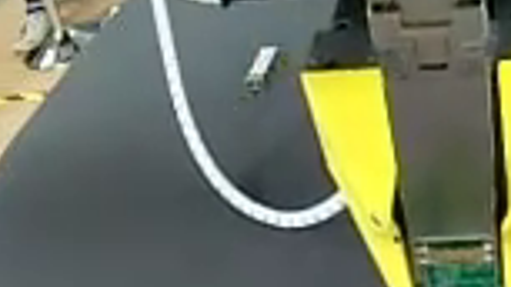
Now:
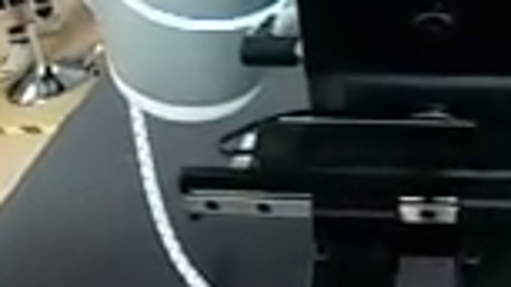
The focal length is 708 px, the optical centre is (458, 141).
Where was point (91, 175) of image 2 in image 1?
[109, 100]
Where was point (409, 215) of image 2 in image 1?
moved
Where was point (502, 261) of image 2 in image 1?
moved
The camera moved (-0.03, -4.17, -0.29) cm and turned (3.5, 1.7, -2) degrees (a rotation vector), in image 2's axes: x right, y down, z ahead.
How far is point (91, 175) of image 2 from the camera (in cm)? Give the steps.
Match in image 1: (109, 100)
Lens distortion: too large to triangulate
Depth ≈ 55.0 cm
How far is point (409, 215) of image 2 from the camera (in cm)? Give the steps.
Match in image 1: it moved, so can't triangulate
Depth ≈ 17.8 cm
